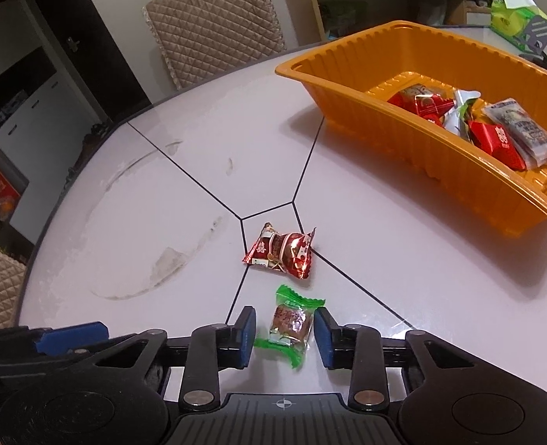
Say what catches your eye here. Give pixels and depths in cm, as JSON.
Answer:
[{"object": "orange tray", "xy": [432, 157], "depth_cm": 18.0}, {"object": "red snack packet", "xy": [280, 252], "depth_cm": 19.3}, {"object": "green-wrapped candy", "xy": [289, 322], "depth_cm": 16.2}, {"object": "quilted chair", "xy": [214, 25], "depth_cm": 84.6}]

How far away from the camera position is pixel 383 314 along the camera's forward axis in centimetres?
16.3

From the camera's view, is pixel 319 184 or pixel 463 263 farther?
pixel 319 184

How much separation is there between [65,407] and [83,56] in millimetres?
3207

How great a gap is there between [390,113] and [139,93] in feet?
9.696

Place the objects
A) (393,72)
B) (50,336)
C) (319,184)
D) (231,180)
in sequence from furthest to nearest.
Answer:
(393,72)
(231,180)
(319,184)
(50,336)

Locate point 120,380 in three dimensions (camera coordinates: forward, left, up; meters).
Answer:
(0.056, 0.038, -0.037)

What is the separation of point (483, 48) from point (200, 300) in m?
0.381

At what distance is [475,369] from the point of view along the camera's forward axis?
0.056 meters

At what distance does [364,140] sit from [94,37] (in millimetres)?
2972

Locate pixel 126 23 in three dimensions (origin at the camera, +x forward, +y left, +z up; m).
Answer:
(0.915, 0.632, 0.864)

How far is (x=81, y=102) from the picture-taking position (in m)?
2.324

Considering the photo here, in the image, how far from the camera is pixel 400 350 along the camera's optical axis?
0.080 metres

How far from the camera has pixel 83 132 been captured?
2355mm

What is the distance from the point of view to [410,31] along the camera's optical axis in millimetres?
283

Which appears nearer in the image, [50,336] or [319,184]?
[50,336]

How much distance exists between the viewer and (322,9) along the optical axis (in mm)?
988

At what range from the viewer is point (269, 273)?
0.204m
